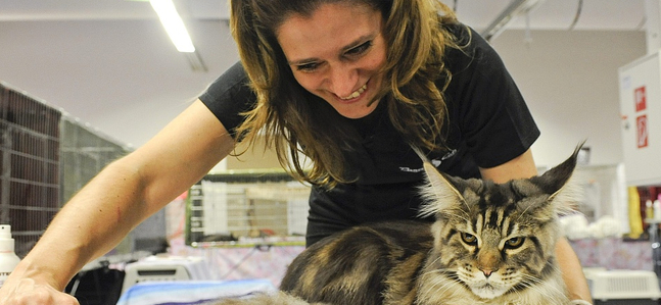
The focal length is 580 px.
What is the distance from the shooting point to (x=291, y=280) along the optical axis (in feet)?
3.31

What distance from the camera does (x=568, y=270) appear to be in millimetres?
1004

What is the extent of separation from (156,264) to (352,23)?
232 cm

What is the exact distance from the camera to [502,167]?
111 cm

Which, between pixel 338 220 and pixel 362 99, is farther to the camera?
pixel 338 220

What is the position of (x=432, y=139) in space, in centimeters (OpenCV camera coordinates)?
(20, -3, 113)

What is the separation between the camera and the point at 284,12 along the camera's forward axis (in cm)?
98

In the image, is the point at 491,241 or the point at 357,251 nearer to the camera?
the point at 491,241

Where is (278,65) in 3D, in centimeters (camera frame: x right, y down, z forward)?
(-10, -17, 114)

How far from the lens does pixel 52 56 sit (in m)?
7.45

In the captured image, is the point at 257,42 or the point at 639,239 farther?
the point at 639,239

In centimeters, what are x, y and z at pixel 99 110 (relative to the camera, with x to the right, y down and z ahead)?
(-295, -53, 729)

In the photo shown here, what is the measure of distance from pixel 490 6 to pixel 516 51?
2585mm

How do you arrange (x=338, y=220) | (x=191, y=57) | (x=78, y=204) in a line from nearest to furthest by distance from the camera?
(x=78, y=204) → (x=338, y=220) → (x=191, y=57)

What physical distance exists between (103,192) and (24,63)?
7470mm

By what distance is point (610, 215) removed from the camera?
245 inches

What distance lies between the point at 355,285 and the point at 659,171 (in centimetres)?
290

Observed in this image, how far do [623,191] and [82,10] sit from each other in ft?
18.9

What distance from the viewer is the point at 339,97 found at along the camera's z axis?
1057 mm

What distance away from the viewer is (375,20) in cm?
102

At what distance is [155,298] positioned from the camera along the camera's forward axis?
1934 millimetres

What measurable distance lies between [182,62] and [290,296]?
7004 millimetres

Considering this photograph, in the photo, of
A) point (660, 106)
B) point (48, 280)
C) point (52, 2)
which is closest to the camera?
point (48, 280)
